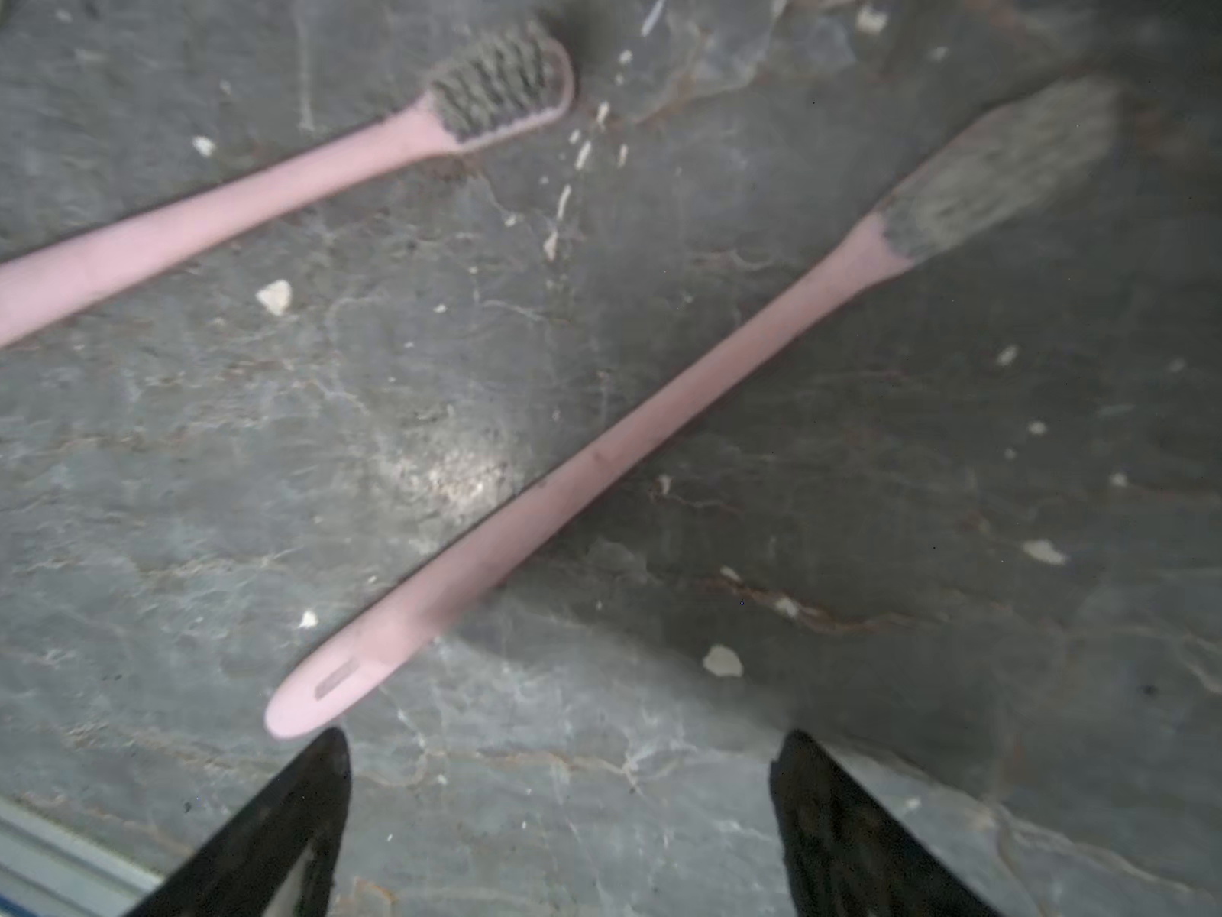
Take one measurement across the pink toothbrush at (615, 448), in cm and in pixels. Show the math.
Physical size ~ 19.4 cm
Edge pixels: (270, 699), (1111, 88)
Size in pixels = sqrt((1111 - 270)**2 + (699 - 88)**2) = 1040 px
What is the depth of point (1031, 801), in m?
0.096
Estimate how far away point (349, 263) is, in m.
0.096
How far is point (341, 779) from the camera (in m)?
0.091
